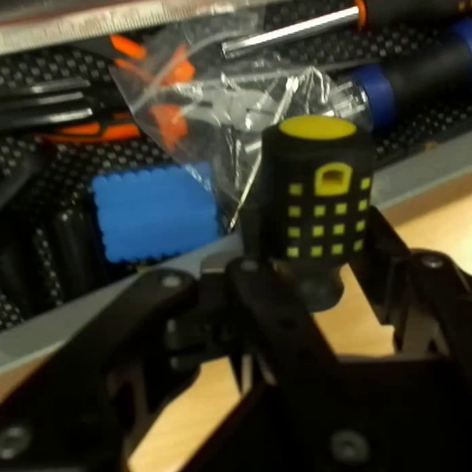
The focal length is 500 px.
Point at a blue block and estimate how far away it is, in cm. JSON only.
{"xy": [155, 204], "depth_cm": 22.6}
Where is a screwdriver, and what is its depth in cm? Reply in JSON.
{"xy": [443, 7], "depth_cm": 25.0}
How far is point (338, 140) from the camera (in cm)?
14.5
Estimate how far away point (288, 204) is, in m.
0.147
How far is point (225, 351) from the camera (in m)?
0.124
